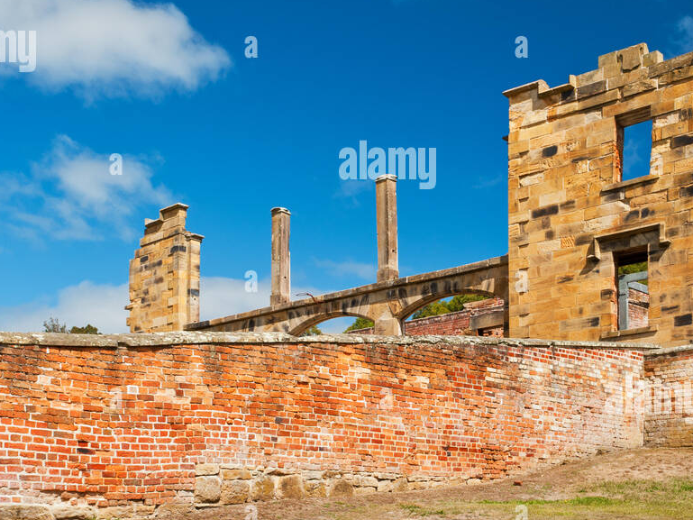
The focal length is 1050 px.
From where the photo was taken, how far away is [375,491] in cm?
1349

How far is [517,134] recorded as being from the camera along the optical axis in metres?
23.1

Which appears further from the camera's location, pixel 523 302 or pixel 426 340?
pixel 523 302

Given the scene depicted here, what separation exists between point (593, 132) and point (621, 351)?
5865mm

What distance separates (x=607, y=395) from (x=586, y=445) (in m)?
1.11

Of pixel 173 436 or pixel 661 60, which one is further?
pixel 661 60

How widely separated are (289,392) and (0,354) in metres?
3.53

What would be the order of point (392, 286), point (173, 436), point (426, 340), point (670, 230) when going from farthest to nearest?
point (392, 286) → point (670, 230) → point (426, 340) → point (173, 436)

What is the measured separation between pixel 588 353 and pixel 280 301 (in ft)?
49.3

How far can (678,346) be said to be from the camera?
1783 cm

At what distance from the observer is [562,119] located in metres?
22.4

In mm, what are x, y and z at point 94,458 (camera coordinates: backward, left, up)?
(-11164, 2614, -2052)

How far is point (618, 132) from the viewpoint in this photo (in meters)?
21.6

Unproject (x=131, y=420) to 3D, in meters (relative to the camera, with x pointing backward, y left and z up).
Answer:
(-11.46, 2.30, -1.71)

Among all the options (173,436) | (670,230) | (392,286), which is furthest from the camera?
(392,286)

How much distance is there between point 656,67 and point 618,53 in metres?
1.08

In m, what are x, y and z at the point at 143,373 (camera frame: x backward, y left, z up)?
(-11.62, 2.20, -1.23)

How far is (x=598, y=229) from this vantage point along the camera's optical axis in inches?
839

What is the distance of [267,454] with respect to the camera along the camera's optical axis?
12.5 m

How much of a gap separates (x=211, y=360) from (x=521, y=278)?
1178 centimetres

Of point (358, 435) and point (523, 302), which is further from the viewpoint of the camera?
point (523, 302)

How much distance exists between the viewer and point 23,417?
1074 centimetres

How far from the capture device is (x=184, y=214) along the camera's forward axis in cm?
3341
